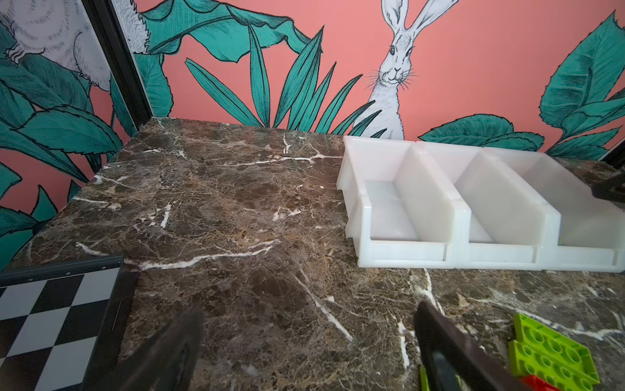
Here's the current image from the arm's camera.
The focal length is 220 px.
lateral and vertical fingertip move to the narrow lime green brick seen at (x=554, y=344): 262 mm right, 152 mm down
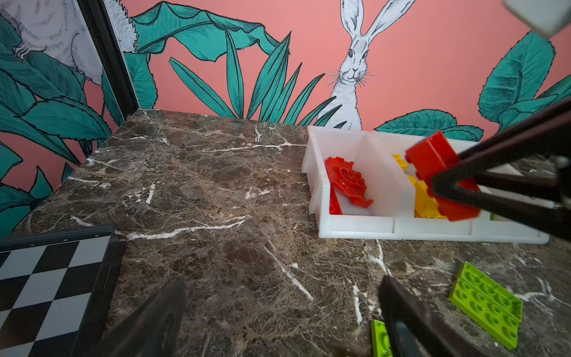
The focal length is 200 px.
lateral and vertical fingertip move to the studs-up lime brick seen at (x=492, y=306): 262 mm right, 159 mm down
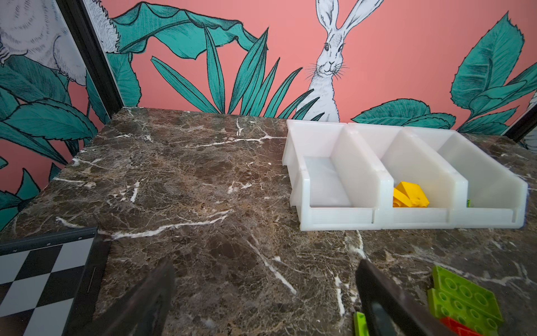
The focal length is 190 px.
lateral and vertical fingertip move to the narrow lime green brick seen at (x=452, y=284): 243 mm right, 150 mm down
